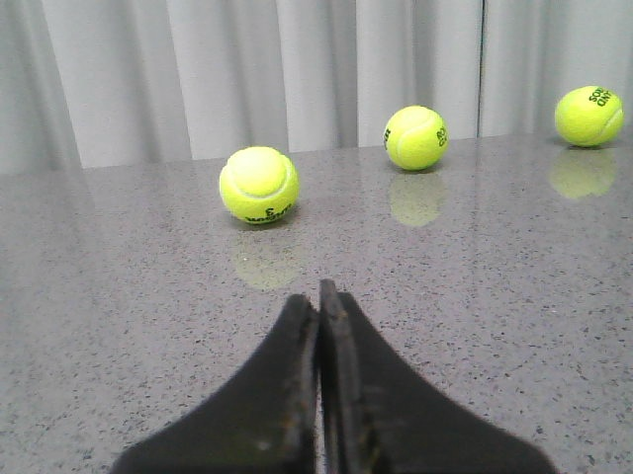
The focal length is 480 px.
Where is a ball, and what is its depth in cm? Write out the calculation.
Location: (587, 116)
Edge pixels: (589, 86), (589, 146)
Size in pixels = 146 − 86 = 60 px
Actual size ≈ 6.5 cm
Distance = focal length × actual size ÷ size in pixels = 480 × 6.5 ÷ 60 = 52.0 cm
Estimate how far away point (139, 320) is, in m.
0.300
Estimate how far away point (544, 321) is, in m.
0.259
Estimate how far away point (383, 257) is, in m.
0.347
